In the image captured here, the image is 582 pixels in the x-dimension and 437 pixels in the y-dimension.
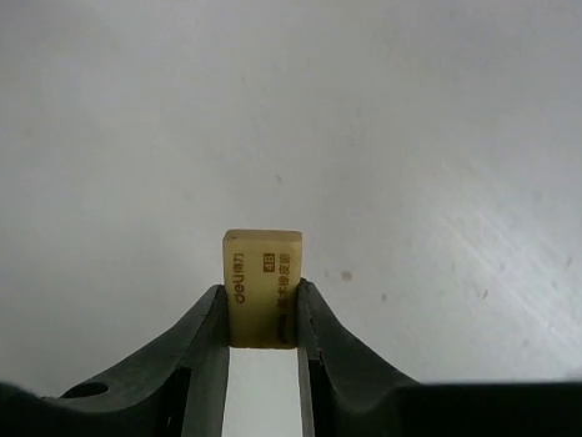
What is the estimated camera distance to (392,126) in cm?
30.1

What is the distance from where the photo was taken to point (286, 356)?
285 millimetres

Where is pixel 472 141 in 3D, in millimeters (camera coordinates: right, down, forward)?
(108, -46, 297)

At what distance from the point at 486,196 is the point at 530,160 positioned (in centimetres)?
3.4

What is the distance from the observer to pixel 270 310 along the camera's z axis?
0.455 feet

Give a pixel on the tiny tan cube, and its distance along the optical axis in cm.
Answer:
(262,284), 13.7 cm

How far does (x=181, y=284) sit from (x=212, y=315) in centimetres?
18.7

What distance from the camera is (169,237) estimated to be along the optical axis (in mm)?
300

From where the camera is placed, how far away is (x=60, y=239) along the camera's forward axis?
0.30m

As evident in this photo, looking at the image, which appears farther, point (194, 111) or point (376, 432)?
point (194, 111)

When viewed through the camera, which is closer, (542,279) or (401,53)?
(542,279)

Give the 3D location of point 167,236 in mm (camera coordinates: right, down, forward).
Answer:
(-75, 11, 300)

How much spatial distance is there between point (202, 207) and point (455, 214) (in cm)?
15.0

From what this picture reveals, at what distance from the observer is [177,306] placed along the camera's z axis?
29.3cm

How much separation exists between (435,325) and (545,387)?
0.862ft

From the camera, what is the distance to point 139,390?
7.1 centimetres

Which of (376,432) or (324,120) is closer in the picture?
(376,432)

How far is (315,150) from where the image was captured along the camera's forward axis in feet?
0.99
